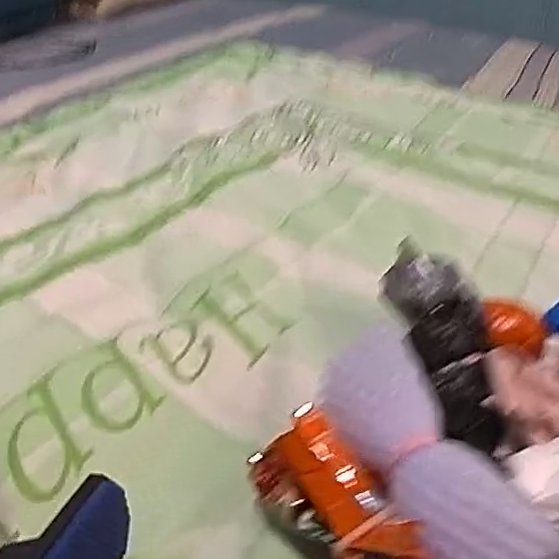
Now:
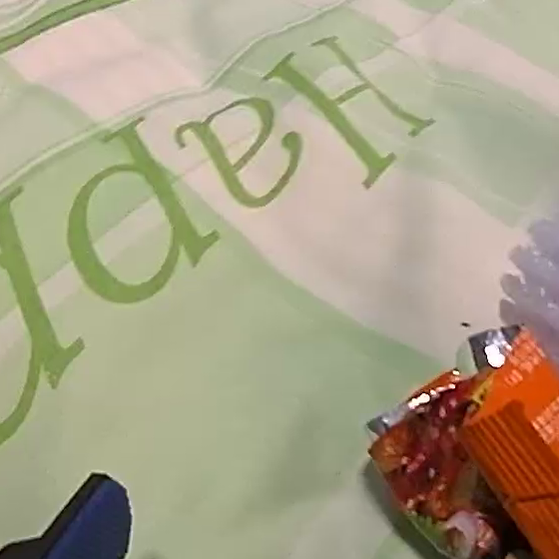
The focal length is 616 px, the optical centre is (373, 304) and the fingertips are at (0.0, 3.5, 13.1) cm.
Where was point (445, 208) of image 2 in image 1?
[295, 372]
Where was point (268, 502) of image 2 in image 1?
[193, 525]
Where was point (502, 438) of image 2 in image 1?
[295, 448]
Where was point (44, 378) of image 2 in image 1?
[73, 467]
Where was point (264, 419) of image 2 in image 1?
[191, 485]
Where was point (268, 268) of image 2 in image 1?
[192, 413]
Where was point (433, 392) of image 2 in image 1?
[274, 441]
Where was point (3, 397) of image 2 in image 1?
[50, 476]
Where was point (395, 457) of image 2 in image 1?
[258, 476]
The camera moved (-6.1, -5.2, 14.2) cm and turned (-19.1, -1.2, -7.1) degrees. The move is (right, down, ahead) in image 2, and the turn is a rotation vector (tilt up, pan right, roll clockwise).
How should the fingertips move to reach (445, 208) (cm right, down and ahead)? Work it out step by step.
Match in image 1: (295, 372)
Lens distortion: small
Without the rotation = (295, 372) rotated by (19.1, 1.2, 7.1) degrees = (312, 155)
Shift in x = 312 - 445 = -133 px
Pixels from centre = 312 - 373 = -61 px
Depth = (focal length · move right - pixels from centre · move ahead) / shift = (616 · (-6.1) - (-61) · 14.2) / (-133) = (-3757.6 - (-866.2)) / (-133) = -2891.4 / (-133) = 21.7 cm
Right of the camera = (x - centre x) · depth / focal length = (445 - 373) · 21.7 / 616 = 2.5 cm
Down from the camera = (y - centre y) · depth / focal length = (208 - 304) · 21.7 / 616 = -3.4 cm
From the fingertips = (right, down, depth) - fingertips = (2.5, -3.4, 21.7) - (0.0, 3.5, 13.1) = (2.5, -6.9, 8.6) cm
Is that point where the fingertips would close? no
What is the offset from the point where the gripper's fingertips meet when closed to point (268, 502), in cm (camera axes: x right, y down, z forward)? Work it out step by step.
Match in image 1: (193, 525)
Lens distortion: noticeable, but triangulation still works here
Without the rotation = (193, 525) rotated by (19.1, 1.2, 7.1) degrees = (204, 289)
Shift in y = 289 - 502 = -213 px
Pixels from centre = 289 - 304 = -15 px
Depth = (focal length · move down - pixels from centre · move ahead) / shift = (616 · (-5.2) - (-15) · 14.2) / (-213) = (-3203.2 - (-213)) / (-213) = -2990.2 / (-213) = 14.0 cm
Right of the camera ≈ -2.5 cm
Down from the camera ≈ 4.7 cm
From the fingertips = (right, down, depth) - fingertips = (-2.5, 4.7, 14.0) - (0.0, 3.5, 13.1) = (-2.5, 1.2, 0.9) cm
Is that point where the fingertips would close? maybe
